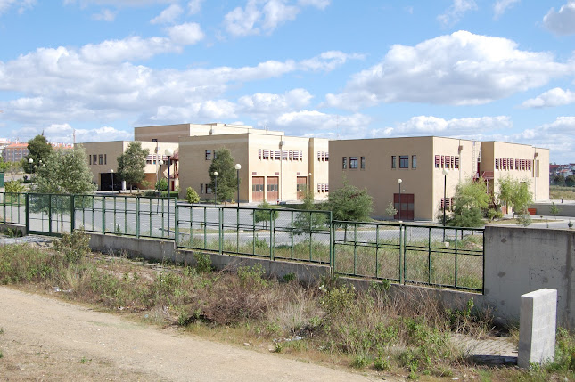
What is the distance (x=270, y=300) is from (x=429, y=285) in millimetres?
4332

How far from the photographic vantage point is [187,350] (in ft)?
35.7

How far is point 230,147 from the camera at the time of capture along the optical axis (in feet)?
232

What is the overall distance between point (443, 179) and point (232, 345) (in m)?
43.8

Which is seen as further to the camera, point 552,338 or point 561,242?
point 561,242

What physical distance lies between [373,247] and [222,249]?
21.8 feet

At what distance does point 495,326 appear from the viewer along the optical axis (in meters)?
13.5

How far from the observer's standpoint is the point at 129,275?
18.7 m

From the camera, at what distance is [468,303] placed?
1325 centimetres

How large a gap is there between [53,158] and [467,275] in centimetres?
3599

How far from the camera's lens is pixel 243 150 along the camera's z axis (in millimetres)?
69688

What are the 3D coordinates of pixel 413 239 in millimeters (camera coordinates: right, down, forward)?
(3557, 1388, 15820)

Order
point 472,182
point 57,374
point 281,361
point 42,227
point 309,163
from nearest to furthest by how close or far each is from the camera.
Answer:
point 57,374 → point 281,361 → point 42,227 → point 472,182 → point 309,163

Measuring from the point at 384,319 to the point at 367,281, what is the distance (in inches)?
124

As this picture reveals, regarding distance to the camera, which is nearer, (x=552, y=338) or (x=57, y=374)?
(x=57, y=374)

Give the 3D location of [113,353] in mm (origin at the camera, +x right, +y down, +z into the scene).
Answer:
(-3173, 2978, 10203)

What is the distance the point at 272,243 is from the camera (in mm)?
19047

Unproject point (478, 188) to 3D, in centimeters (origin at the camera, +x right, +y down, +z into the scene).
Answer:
(1682, -24, 4928)

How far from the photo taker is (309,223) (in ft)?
59.9

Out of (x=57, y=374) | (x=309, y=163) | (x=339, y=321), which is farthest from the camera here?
(x=309, y=163)

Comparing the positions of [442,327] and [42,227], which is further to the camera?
[42,227]

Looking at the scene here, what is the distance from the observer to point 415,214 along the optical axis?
52.1m

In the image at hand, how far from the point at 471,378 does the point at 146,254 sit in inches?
629
